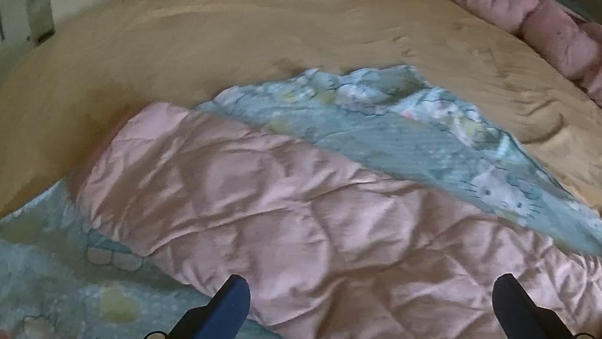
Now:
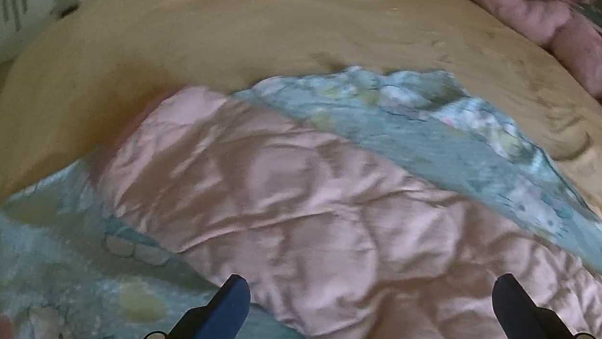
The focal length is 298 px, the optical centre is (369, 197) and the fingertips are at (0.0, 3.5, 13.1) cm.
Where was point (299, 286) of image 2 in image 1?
[252, 279]
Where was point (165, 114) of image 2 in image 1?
[133, 131]
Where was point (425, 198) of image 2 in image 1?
[379, 189]
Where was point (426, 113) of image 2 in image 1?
[384, 107]
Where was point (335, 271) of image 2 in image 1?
[287, 263]
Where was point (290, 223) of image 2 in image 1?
[244, 221]
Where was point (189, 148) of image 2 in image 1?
[154, 160]
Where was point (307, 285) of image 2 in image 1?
[259, 277]
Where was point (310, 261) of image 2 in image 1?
[263, 255]
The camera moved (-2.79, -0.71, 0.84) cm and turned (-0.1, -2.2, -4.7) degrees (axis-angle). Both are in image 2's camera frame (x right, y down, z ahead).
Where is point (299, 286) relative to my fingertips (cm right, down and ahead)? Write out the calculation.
Match in image 1: (252, 279)
Lens distortion: too large to triangulate
Depth by eye ≈ 15.8 cm
Right of the camera ≈ -3.9 cm
Down from the camera ≈ 5.0 cm
From the fingertips = (right, down, depth) − fingertips = (-3.9, 5.0, 15.8) − (0.0, 3.5, 13.1) = (-3.9, 1.5, 2.7) cm
If I closed now, would that point be between the fingertips? no
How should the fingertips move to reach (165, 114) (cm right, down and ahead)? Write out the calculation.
Match in image 1: (133, 131)
Lens distortion: too large to triangulate
Depth by eye ≈ 18.5 cm
Right of the camera ≈ -15.8 cm
Down from the camera ≈ -6.4 cm
From the fingertips = (right, down, depth) − fingertips = (-15.8, -6.4, 18.5) − (0.0, 3.5, 13.1) = (-15.8, -9.9, 5.4) cm
If I closed now, would that point be between the fingertips? no
